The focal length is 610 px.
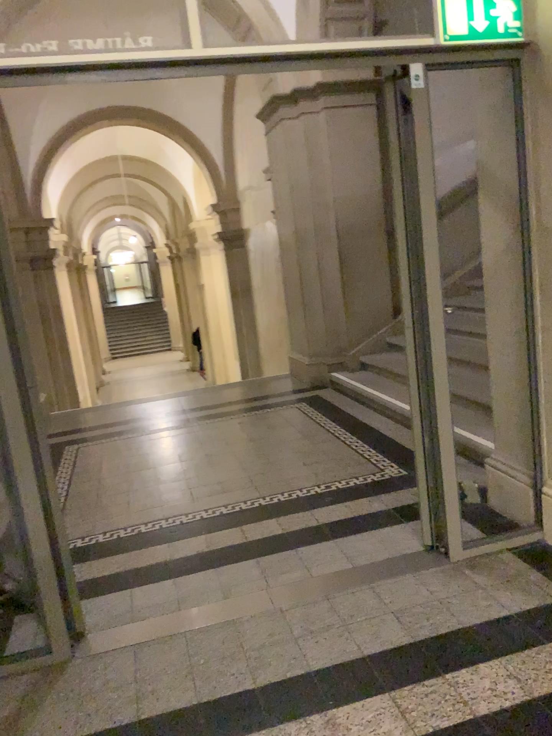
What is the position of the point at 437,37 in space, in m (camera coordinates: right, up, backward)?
(0.64, 1.26, -2.39)

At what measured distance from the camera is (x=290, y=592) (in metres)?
2.64

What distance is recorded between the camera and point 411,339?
8.84 feet

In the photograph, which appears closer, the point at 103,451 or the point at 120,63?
the point at 120,63

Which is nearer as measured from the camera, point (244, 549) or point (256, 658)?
point (256, 658)

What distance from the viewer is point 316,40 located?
7.54ft

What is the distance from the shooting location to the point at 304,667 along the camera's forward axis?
2.13m

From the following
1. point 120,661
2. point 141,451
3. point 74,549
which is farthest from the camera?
point 141,451

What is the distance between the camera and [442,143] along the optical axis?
3082 mm

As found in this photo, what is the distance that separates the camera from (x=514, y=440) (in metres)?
2.99

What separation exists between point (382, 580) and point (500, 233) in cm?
165

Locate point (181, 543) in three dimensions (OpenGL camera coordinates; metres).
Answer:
(-0.49, -0.97, -3.22)

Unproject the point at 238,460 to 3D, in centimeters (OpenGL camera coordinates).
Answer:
(-26, -73, -445)

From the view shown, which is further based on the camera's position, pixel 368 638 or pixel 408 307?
pixel 408 307

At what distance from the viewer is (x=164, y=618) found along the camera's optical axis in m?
2.56

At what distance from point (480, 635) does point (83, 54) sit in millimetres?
2471

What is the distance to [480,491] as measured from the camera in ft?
10.7

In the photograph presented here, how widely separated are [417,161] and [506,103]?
1.53ft

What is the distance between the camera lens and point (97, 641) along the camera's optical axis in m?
2.47

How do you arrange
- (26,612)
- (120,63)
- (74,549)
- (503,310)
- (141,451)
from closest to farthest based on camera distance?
(120,63) → (26,612) → (503,310) → (74,549) → (141,451)

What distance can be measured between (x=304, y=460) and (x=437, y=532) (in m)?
1.56

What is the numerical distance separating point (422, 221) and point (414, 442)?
0.99m

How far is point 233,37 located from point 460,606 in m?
2.32
